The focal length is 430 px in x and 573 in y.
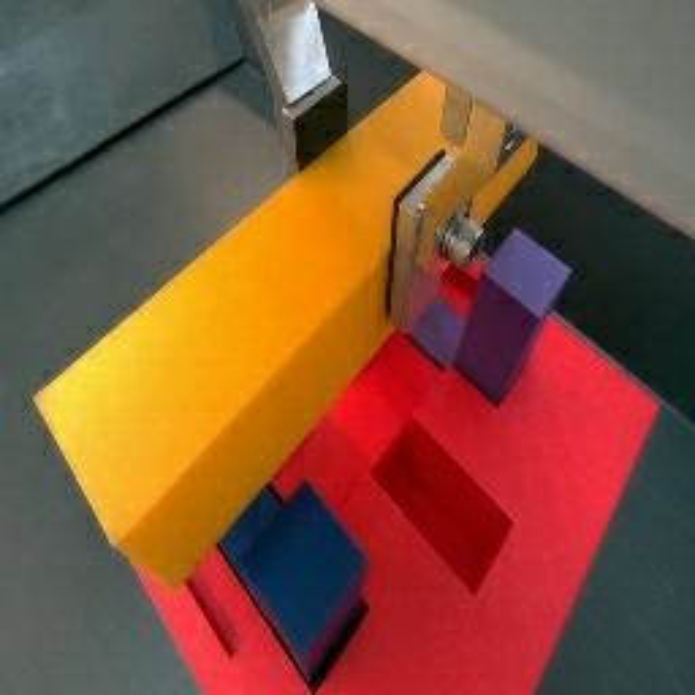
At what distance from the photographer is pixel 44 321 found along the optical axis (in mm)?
309

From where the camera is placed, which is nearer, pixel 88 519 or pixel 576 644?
pixel 576 644

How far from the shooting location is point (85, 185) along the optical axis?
0.37 m

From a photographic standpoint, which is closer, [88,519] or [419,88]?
[419,88]

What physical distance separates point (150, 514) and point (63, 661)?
192 mm

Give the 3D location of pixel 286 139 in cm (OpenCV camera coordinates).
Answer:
(-1.7, -4.9, 13.3)

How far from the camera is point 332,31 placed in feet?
1.24

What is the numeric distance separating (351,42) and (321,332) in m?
0.33

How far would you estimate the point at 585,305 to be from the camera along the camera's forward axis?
0.30 metres

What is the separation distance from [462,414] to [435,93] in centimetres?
12.2

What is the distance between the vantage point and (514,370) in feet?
0.68

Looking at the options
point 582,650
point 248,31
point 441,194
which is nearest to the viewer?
point 441,194

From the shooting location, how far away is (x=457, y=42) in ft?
0.21

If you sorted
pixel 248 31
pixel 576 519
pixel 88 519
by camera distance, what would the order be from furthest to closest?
pixel 248 31 → pixel 88 519 → pixel 576 519

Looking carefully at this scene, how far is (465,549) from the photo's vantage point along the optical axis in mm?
235

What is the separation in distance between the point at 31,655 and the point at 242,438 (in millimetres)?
207

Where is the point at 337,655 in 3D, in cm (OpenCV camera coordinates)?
(-0.1, 9.7, 17.6)

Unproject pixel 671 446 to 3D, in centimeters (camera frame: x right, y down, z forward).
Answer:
(21.8, 4.9, 27.6)

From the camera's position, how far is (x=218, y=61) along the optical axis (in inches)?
17.64

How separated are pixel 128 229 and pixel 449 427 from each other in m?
0.29

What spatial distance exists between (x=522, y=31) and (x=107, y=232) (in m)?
0.37

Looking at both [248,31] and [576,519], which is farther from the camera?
[248,31]

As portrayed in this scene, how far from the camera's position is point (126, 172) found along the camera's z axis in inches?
15.08
